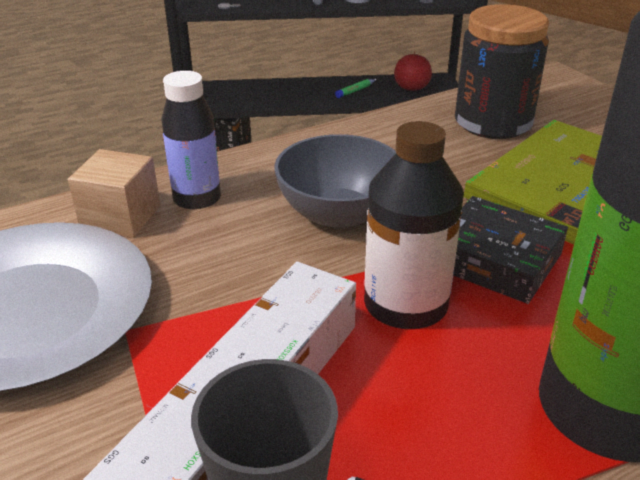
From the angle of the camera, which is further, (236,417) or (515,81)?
(515,81)

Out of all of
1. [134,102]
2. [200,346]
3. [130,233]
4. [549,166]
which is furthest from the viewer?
[134,102]

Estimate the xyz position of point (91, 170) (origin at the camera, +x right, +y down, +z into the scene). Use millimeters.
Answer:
(-183, -56, 584)

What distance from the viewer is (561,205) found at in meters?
0.599

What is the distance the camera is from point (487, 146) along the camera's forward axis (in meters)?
0.716

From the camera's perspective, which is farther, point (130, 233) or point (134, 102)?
point (134, 102)

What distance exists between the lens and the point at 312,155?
641mm

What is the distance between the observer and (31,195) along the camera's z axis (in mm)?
2111

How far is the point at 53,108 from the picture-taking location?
2566mm

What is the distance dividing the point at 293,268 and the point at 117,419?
146 mm

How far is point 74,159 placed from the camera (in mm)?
2277

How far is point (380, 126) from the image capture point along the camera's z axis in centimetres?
75.0

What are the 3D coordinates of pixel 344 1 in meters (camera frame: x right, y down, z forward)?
(0.050, -0.490, 1.497)

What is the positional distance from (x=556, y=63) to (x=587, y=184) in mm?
310

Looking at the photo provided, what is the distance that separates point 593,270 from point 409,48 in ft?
9.072

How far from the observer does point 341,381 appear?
46.4 centimetres

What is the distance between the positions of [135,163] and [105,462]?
0.289 m
